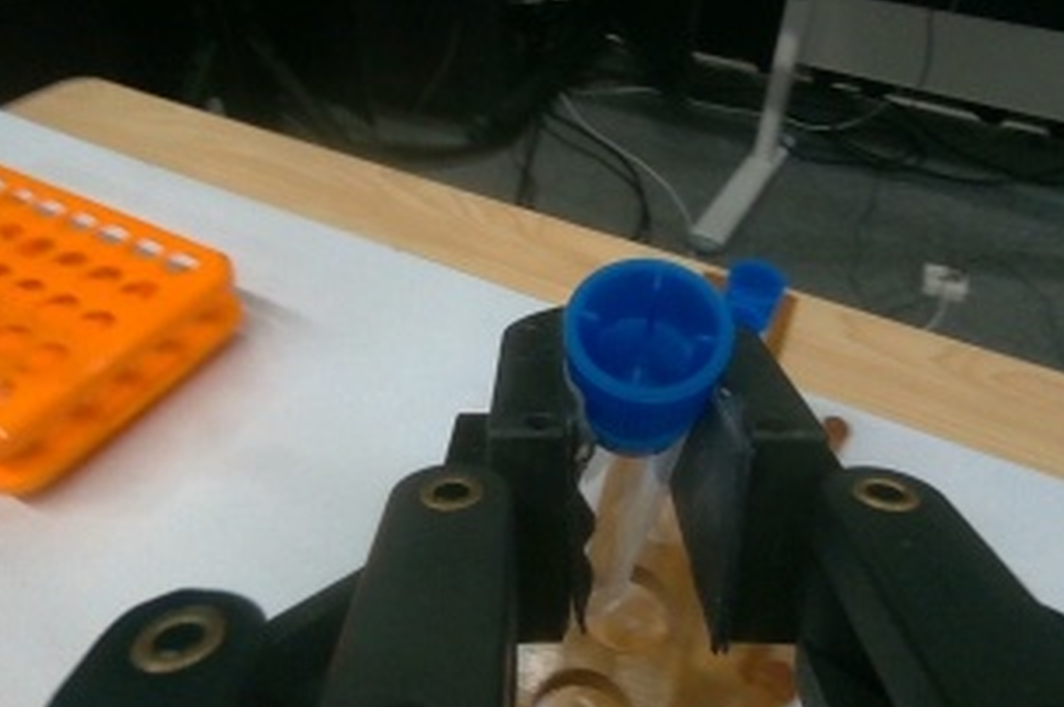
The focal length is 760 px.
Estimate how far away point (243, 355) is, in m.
0.363
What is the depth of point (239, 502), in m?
0.301
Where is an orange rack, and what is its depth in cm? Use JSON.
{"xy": [92, 299], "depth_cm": 31.7}
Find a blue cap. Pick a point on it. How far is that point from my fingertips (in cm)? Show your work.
Where the fingertips would meet: at (608, 379), depth ≈ 11.2 cm
Blue cap: at (635, 299), depth ≈ 8.6 cm
Ahead = object depth - fingertip depth = 8.6 - 11.2 = -2.6 cm
Right of the fingertips ≈ 0.1 cm
Down from the fingertips ≈ -1.1 cm
Distance = sqrt(ahead^2 + right^2 + down^2) = sqrt((-2.6)^2 + 0.1^2 + (-1.1)^2) = 2.8 cm
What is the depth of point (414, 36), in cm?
150.1
